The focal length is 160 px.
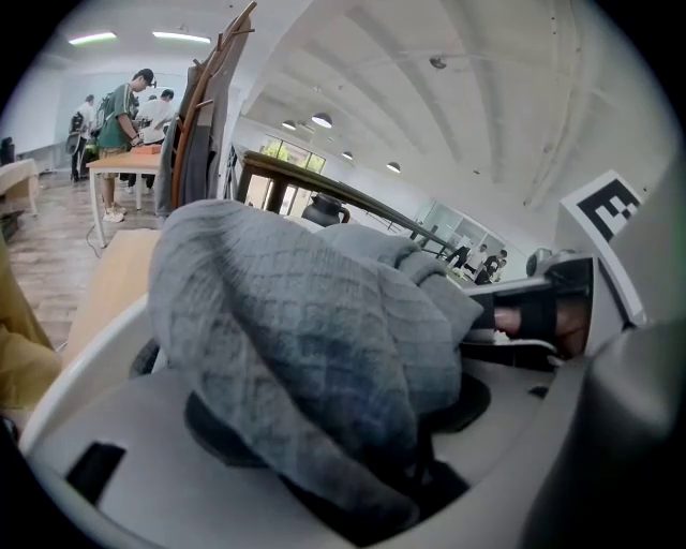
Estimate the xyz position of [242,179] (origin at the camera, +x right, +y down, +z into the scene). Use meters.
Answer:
(-0.370, -0.335, 0.496)

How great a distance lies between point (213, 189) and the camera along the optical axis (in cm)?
67.9

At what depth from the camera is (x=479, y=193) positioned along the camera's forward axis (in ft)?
13.259

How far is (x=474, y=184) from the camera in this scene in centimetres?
396.4

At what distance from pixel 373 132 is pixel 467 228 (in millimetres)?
4896

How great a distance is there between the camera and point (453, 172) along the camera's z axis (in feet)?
13.680

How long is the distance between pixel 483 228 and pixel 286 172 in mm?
7087

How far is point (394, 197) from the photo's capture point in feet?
19.667

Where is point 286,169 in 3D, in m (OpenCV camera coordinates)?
(-0.218, -0.391, 0.554)

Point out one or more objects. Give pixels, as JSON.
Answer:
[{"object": "cloth", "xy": [301, 334]}]

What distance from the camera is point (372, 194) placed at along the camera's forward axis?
20.067 ft

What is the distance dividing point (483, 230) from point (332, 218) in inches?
274.40

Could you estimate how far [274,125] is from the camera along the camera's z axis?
4163mm

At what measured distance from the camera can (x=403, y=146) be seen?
4486 millimetres
